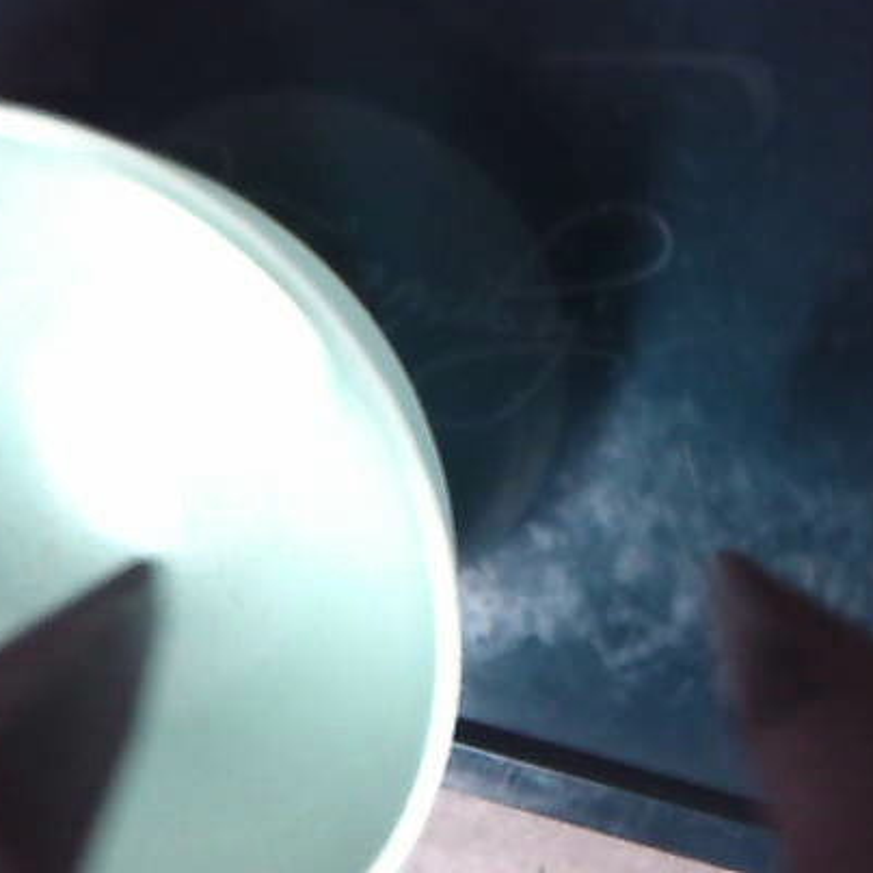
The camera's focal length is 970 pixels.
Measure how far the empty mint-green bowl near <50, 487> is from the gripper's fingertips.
7.5 centimeters

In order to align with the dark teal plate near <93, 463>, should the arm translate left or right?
left

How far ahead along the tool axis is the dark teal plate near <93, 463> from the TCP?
4.0 centimeters

